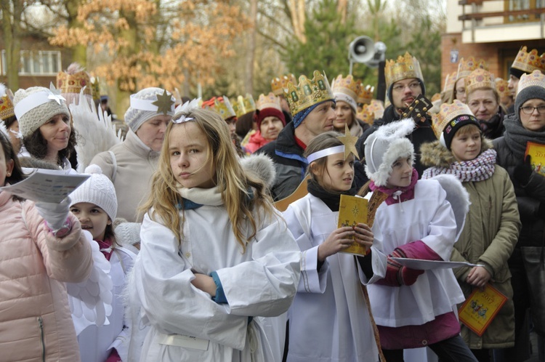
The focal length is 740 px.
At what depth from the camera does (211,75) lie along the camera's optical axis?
75.8 ft

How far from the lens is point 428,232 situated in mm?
5020

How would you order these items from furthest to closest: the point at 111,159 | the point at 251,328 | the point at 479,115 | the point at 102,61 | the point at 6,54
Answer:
the point at 102,61
the point at 6,54
the point at 479,115
the point at 111,159
the point at 251,328

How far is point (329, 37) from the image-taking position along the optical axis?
23.2 meters

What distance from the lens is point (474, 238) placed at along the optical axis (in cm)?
584

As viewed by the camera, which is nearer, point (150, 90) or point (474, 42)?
point (150, 90)

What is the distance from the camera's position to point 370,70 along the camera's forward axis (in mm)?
22453

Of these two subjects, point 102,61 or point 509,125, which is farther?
point 102,61

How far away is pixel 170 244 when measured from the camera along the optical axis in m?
3.41

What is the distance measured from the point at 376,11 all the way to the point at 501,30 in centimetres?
507

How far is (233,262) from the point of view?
3490 millimetres

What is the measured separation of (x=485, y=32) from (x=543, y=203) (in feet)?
49.6

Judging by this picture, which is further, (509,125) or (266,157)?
(509,125)

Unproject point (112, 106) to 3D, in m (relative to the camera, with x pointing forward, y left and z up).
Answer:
(36.22, 7.76, 3.62)

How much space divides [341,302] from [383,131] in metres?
1.26

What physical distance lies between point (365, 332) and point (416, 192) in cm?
109

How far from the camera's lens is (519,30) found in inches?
782

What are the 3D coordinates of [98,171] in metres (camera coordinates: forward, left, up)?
(4.83, 1.13, 0.06)

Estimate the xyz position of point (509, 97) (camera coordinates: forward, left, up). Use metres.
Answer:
(10.07, -3.21, 1.13)

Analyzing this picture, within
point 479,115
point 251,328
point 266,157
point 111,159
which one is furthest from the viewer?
point 479,115

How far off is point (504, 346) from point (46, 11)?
18.6 metres

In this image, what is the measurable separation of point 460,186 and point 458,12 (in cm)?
1781

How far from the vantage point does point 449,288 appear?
507cm
